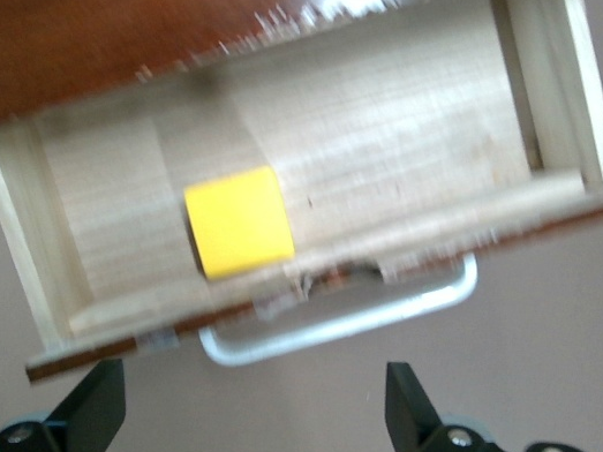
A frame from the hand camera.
Q: Locate the yellow block with one point.
A: [238, 221]
Q: Tell me the distance between pixel [196, 270] and the drawer at [402, 152]. Measure in inches.
A: Approximately 5.9 inches.
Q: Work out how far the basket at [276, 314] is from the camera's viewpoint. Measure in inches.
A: I don't see the basket anywhere in the frame.
Q: Give a pixel on a handle, and its distance along the optical axis in inches.
A: [346, 328], 10.7 inches
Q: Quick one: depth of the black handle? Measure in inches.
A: I don't see any black handle in this image.
